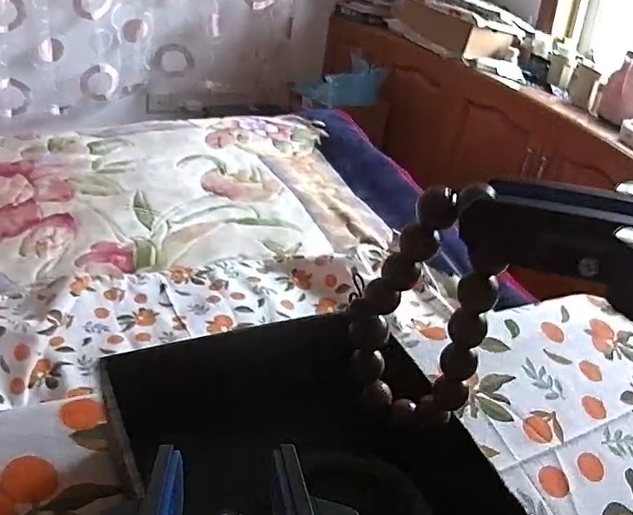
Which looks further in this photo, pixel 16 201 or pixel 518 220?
pixel 16 201

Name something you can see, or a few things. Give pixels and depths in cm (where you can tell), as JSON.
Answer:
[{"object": "black jewelry box", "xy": [480, 476], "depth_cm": 18.8}, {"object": "dark wooden bead bracelet", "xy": [411, 328]}, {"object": "floral bedspread", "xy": [21, 207], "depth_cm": 85.4}, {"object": "wooden cabinet", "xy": [498, 120], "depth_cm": 151.9}]

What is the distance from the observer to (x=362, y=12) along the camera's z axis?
203.1 cm

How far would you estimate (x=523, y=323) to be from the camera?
0.36 meters

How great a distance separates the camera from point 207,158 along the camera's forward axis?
112.3 cm

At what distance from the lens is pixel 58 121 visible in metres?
1.77

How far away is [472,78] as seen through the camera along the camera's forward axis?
1574 millimetres

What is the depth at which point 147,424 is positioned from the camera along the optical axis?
20.7 cm

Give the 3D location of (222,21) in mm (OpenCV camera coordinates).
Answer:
(-321, -902, 1868)

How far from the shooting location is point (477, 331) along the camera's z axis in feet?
0.52

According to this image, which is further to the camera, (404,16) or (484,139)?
(404,16)

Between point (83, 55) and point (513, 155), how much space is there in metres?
1.47

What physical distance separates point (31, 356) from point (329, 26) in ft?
6.38

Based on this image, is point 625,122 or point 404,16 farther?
point 404,16

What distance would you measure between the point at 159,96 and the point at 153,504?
6.713 ft

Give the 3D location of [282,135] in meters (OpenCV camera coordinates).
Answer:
(-0.080, -0.310, 1.328)

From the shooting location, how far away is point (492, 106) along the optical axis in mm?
1527
